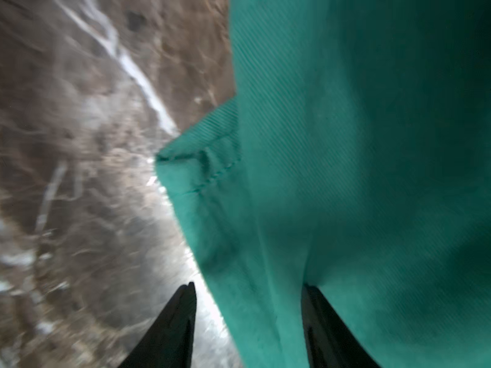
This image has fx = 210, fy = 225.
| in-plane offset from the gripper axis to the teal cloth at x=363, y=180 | 47 mm right; 47 mm up |
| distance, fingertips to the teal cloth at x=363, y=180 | 69 mm |
